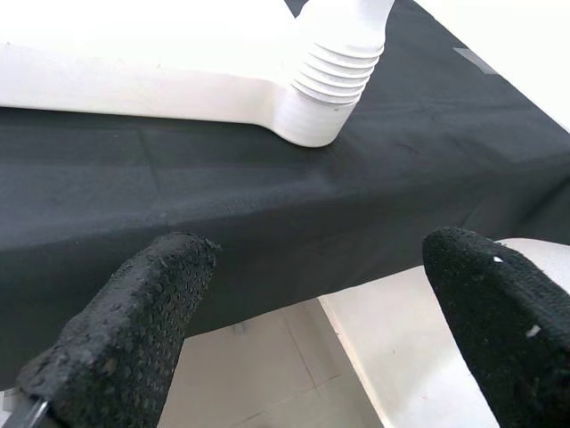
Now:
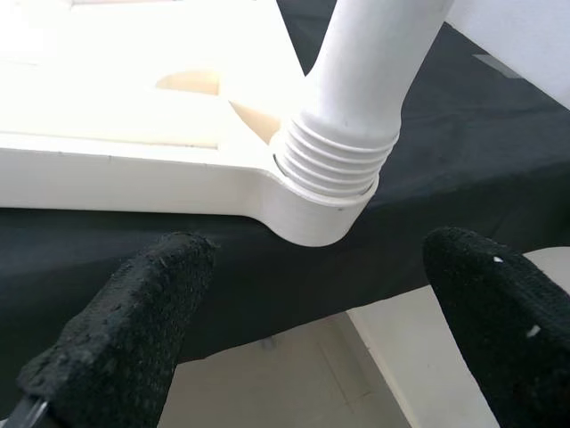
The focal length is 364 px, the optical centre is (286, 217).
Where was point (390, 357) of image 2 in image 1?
[358, 342]
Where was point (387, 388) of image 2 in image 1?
[353, 372]
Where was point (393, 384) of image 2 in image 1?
[358, 368]
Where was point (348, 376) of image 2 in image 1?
[317, 360]
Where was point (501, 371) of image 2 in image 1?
on the gripper
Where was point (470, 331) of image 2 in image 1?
on the gripper
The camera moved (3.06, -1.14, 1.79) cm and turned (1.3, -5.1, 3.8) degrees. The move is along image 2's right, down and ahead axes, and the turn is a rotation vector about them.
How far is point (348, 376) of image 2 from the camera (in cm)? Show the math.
Same point in image 1: (317, 360)
Lens distortion: small
With the camera's turn undone = (317, 360) rotated by (-1.3, 5.1, -3.8) degrees = (360, 368)
Shift in x = 360 - 348 = 12 px
Pixels from centre = 360 - 286 = 74 px
Depth = (focal length · move right - pixels from centre · move ahead) / shift = (364 · 3.06 - 74 · 1.79) / 12 = (1113.84 - 132.46) / 12 = 981.38 / 12 = 81.8 cm
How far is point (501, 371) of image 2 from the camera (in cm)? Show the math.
Same point in image 1: it moves with the camera, so can't triangulate
Depth by eye ≈ 6.8 cm
